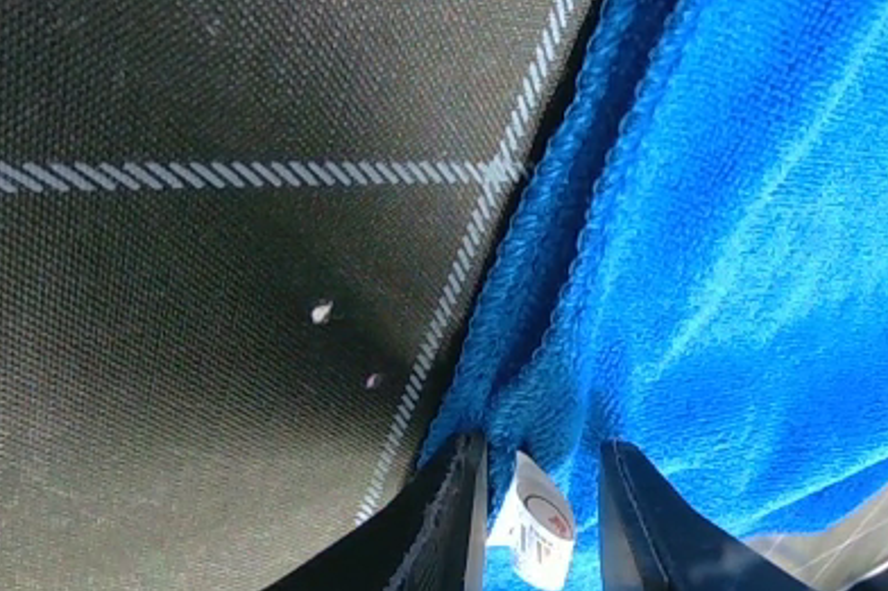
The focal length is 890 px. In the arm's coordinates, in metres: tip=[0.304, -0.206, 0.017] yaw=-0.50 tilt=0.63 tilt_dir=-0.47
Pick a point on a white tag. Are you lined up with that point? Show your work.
White tag: at (533, 524)
Spot straight below the gripper: (535, 448)
Gap right in the image ≈ -0.007 m
Gap up in the image ≈ -0.006 m
Image right, in the arm's axes = (cos(yaw), sin(yaw)) = (cos(-0.50), sin(-0.50)) = (0.878, -0.479)
Image up, in the arm's axes = (-sin(yaw), cos(yaw)) = (0.479, 0.878)
Move = gap right × image right + gap up × image up = -0.007 × (0.878, -0.479) + (-0.006) × (0.479, 0.878) = (-0.009, -0.002) m
New position = tip + move = (0.304, -0.206) + (-0.009, -0.002) = (0.295, -0.208) m
Distance to move = √((-0.009)² + (-0.002)²) = 0.009 m
Lined up (within 0.02 m)? 0.009 < 0.02, so yes
